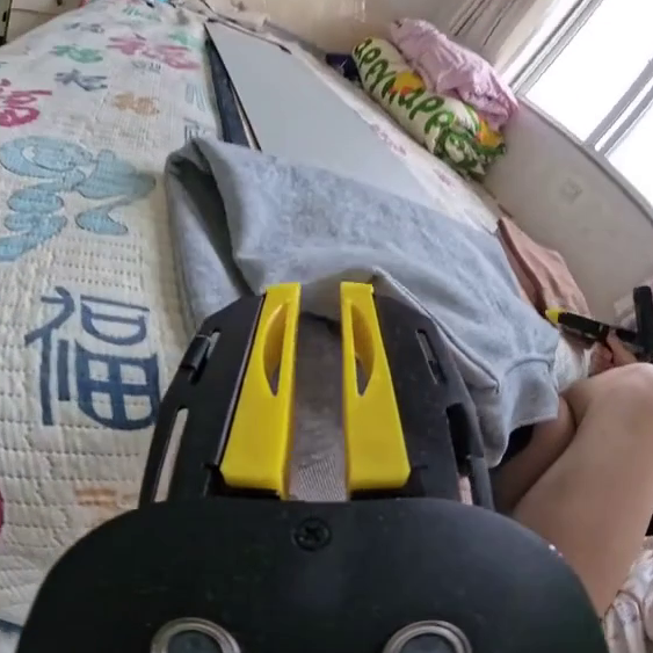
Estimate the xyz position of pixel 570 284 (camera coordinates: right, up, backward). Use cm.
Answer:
(75.2, 10.4, -83.2)

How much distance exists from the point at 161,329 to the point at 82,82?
1.342 ft

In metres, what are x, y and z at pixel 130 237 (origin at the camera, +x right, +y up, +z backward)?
(-0.156, 0.067, -0.224)

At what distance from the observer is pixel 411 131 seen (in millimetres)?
1324

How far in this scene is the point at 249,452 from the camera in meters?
0.069

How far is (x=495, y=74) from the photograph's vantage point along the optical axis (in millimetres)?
1180

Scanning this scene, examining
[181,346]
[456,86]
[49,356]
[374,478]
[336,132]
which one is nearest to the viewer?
[374,478]

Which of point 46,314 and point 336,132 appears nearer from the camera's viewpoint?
point 46,314

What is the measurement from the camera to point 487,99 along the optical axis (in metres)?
1.226

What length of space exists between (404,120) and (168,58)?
119.0 centimetres

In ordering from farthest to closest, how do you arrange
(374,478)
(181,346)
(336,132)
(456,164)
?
(456,164) → (336,132) → (181,346) → (374,478)

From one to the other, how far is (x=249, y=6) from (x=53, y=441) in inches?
83.39

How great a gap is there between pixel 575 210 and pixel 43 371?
6.014ft

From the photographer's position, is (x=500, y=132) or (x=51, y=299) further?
(x=500, y=132)

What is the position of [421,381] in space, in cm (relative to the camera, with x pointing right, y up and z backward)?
(2.5, -1.5, -8.4)

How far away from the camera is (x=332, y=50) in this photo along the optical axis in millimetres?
1632

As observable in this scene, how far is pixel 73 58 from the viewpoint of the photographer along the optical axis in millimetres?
307

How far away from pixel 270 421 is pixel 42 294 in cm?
19.0

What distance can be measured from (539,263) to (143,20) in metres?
1.391

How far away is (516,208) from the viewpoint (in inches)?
58.58

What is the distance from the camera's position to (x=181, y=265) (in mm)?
229

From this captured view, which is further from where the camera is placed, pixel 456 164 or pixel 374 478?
pixel 456 164

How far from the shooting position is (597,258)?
1.164 m
